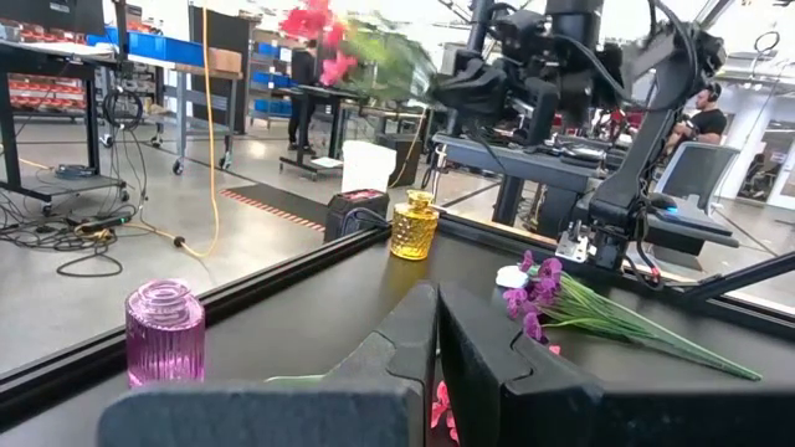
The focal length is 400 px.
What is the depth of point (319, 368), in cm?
36.3
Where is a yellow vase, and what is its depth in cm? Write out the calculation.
Pixel: (413, 226)
Edge pixels: (409, 260), (419, 190)
Size in the image = sqrt((419 - 409)^2 + (260 - 190)^2) = 71 px
True size ≈ 11.2 cm
Distance = focal length * true size / size in the image = 400 * 11.2 / 71 = 63.1 cm
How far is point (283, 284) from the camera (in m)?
0.50
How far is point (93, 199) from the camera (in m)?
2.81
